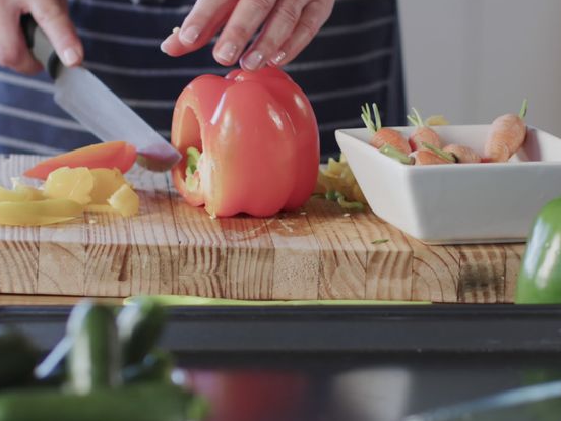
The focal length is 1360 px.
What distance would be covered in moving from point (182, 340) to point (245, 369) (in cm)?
6

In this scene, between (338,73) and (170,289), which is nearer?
(170,289)

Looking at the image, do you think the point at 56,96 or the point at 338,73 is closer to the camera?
the point at 56,96

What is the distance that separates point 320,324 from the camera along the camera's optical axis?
102cm

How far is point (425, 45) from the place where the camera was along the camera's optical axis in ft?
12.4

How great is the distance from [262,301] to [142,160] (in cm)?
31

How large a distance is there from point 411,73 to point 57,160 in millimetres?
2422

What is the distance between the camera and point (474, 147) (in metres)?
1.41

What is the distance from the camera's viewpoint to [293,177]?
1.38 metres

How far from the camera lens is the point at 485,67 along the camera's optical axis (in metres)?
3.91

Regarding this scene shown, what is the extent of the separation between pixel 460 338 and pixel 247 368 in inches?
6.6

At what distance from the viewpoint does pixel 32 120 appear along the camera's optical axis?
1865mm

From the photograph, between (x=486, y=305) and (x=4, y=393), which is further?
(x=486, y=305)

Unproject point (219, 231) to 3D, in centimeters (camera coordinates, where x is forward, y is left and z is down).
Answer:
(132, 6, 2)

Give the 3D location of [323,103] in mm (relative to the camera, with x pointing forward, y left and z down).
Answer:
(1892, -60, -149)

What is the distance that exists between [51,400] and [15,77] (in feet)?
4.01

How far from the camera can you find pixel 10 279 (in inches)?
49.8

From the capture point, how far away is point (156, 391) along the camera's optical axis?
712 millimetres

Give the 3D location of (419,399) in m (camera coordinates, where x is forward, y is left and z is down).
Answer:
(0.91, -0.09, 0.13)

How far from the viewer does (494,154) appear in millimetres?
1349

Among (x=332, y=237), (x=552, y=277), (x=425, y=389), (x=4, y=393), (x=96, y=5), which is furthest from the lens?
(x=96, y=5)

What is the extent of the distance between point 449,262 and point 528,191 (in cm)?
10

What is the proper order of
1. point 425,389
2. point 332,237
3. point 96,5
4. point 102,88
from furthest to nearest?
point 96,5 > point 102,88 > point 332,237 > point 425,389
